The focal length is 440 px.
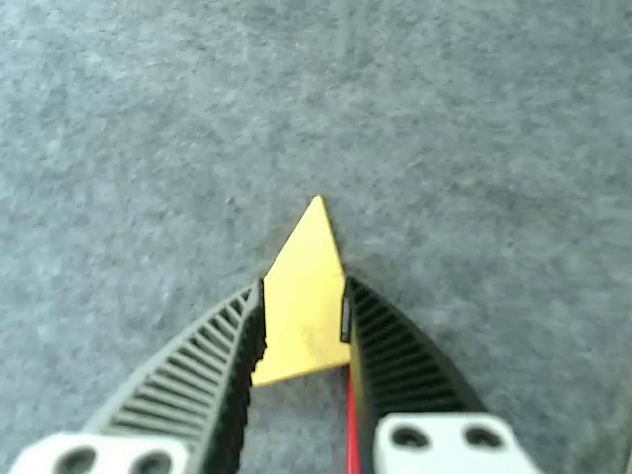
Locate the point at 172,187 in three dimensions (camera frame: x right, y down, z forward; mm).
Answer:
(-62, -23, 194)

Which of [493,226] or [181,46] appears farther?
[181,46]

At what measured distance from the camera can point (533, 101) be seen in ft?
0.661

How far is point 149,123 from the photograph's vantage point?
0.662 feet

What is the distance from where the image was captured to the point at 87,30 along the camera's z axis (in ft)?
0.707

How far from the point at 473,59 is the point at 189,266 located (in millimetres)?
159

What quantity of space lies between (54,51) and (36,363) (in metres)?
0.144

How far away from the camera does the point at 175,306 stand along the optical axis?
18.2 centimetres

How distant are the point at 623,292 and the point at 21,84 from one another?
27.9 centimetres

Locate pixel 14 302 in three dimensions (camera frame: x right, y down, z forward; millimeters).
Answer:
(-123, 26, 183)

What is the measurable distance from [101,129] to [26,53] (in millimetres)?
58

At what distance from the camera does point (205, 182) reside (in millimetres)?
195

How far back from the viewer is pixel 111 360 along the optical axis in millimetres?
177

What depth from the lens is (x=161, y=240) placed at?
0.618ft

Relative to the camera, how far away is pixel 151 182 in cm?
19.5

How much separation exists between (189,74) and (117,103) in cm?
3.5

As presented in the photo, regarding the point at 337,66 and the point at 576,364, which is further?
the point at 337,66

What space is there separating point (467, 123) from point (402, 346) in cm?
13.3

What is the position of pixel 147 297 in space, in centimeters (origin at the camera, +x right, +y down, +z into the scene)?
(-6.8, 2.4, 18.3)

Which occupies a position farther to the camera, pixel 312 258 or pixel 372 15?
pixel 372 15

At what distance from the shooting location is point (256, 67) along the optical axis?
0.683 feet
